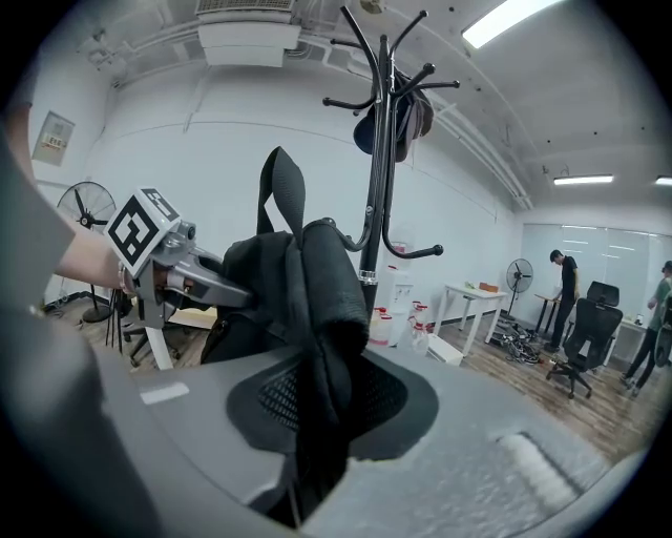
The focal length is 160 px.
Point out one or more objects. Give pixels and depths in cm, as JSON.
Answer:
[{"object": "dark cap", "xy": [405, 140], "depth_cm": 29.8}]

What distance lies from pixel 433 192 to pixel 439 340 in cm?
177.2

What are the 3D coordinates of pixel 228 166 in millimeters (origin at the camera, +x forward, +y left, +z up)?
(1135, 977, 874)

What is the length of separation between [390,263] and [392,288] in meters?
0.282

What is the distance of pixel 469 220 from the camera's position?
82.42 inches

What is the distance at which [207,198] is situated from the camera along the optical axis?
44.37 inches

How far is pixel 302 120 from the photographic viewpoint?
4.064 ft

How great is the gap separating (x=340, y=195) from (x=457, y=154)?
2.160 meters

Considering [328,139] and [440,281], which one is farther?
[440,281]

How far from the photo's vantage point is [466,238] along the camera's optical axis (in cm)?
211.6

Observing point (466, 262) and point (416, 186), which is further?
point (466, 262)

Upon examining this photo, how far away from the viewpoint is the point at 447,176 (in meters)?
1.838

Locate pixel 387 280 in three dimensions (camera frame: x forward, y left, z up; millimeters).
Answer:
(1559, -519, -169)

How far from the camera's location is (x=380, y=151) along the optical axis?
0.833 feet

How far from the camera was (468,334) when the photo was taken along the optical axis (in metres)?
1.913

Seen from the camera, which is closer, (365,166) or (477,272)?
(365,166)

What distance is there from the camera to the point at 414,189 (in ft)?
5.595

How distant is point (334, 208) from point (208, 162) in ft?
4.220
